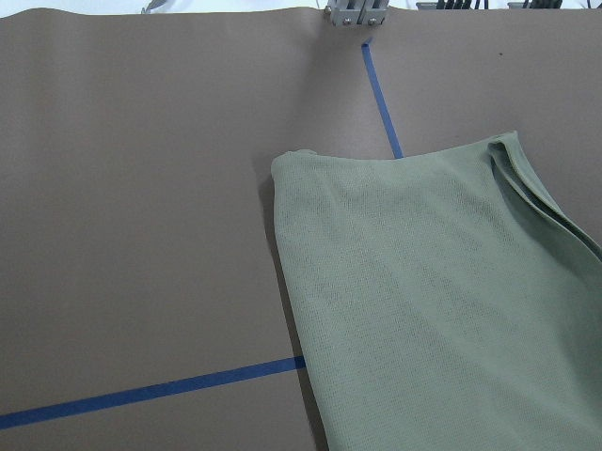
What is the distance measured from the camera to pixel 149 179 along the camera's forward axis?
41.6 centimetres

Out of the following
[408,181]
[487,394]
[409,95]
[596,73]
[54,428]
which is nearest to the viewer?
[54,428]

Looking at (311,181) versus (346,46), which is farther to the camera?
(346,46)

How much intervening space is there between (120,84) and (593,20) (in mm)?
649

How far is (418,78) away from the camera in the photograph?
0.524 m

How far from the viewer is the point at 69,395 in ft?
1.102

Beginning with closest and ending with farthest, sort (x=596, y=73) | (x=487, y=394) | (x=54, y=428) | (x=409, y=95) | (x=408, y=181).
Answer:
(x=54, y=428) → (x=487, y=394) → (x=408, y=181) → (x=409, y=95) → (x=596, y=73)

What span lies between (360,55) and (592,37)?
354 millimetres

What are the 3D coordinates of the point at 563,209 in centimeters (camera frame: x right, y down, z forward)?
(29.2, -2.0, 48.6)

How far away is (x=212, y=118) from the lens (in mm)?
454

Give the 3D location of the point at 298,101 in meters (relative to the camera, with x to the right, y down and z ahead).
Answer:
(-0.003, -0.140, 0.482)

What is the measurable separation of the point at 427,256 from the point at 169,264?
0.802 ft

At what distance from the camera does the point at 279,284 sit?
1.307ft

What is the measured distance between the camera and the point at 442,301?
0.415 meters

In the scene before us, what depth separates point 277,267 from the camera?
404 millimetres

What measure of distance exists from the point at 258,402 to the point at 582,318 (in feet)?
1.069

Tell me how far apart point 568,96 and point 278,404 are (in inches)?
20.30

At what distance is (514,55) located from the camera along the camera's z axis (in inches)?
22.37

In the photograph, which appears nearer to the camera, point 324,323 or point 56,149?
point 324,323

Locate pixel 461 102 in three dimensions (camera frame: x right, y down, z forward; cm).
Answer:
(19.0, -15.0, 52.2)

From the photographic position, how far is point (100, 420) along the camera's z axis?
333mm

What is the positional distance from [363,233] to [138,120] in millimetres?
251

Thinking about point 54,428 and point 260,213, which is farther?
point 260,213
